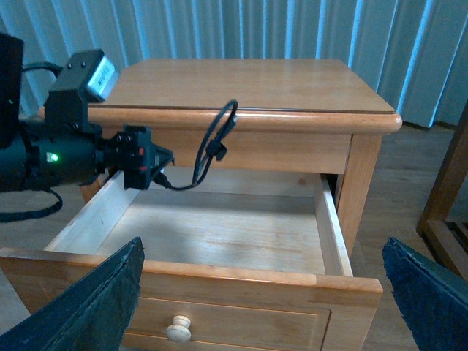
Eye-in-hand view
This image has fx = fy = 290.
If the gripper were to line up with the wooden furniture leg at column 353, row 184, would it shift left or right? The wooden furniture leg at column 353, row 184? right.
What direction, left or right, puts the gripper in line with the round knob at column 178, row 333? For the round knob at column 178, row 333, it's left.
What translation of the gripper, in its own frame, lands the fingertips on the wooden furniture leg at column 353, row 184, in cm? The gripper should go 16.0cm to the right, 14.4cm down and 27.8cm forward.
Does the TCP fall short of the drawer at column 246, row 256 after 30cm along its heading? No
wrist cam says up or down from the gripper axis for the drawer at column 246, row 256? Should be down.
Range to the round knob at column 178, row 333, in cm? 28.4cm, roughly.
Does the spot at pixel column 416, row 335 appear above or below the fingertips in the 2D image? The spot at pixel column 416, row 335 appears below the fingertips in the 2D image.
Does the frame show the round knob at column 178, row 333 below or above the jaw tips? In the frame, the round knob at column 178, row 333 is below the jaw tips.
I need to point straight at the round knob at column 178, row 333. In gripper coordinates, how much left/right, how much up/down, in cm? To center the round knob at column 178, row 333 on the tool axis, the gripper moves 6.4cm to the left and 20.4cm down.
